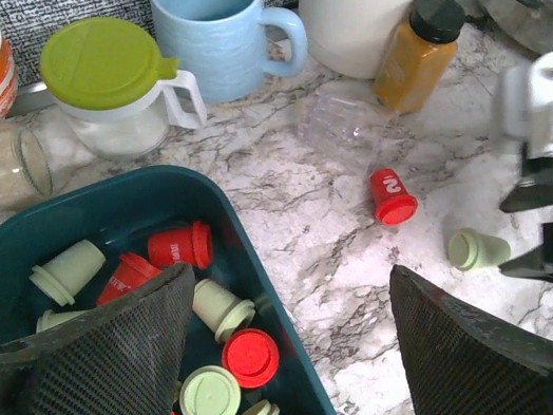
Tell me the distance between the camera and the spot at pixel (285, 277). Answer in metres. 0.331 m.
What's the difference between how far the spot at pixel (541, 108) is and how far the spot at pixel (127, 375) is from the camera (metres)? 0.077 m.
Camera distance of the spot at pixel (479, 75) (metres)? 0.449 m.
